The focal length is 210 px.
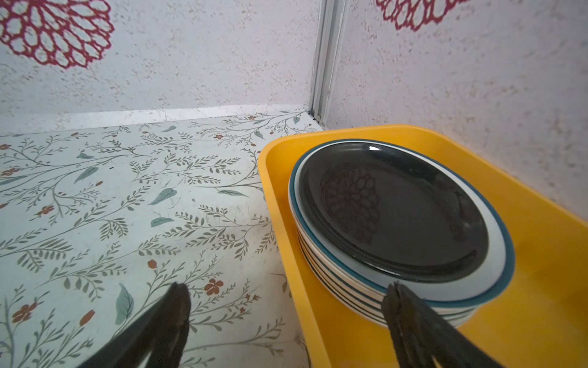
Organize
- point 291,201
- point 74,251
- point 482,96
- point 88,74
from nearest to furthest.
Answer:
point 291,201
point 74,251
point 482,96
point 88,74

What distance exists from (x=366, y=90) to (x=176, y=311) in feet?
1.35

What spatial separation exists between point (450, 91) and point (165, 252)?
367 mm

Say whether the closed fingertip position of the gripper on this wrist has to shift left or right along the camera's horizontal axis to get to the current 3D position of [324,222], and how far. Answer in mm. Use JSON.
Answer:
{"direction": "right", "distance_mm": 26}

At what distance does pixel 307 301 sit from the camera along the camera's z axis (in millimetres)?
109

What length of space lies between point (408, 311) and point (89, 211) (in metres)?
0.31

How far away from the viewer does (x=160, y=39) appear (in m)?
0.36

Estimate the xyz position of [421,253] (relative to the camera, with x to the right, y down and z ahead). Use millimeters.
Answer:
(91, 49, 145)

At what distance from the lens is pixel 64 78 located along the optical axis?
345 millimetres

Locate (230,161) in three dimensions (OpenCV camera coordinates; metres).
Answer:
(-0.094, -0.025, 0.314)

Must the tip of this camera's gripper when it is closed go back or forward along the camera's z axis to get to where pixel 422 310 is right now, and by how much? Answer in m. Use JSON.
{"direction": "back", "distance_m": 0.019}

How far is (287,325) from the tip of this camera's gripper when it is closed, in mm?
92

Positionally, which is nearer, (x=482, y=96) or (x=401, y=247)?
(x=401, y=247)

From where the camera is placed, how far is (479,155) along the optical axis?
0.24 metres

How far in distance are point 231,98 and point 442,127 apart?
0.40 metres

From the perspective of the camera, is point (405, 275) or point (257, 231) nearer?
point (405, 275)

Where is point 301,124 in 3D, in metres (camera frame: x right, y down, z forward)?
(0.019, -0.106, 0.427)

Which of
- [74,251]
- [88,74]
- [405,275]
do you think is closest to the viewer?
[405,275]

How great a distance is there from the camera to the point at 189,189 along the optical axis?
10.45 inches

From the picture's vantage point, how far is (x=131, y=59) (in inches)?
14.25

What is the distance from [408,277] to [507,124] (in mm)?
202

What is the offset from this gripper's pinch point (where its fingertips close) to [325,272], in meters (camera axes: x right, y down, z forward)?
(0.025, 0.012, 0.052)

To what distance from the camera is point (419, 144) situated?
27.8 centimetres

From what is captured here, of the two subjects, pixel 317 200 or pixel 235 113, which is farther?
pixel 235 113

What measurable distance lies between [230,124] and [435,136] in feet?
1.11

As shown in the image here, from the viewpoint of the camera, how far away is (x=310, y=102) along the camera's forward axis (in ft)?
1.74

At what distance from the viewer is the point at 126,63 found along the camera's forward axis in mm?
363
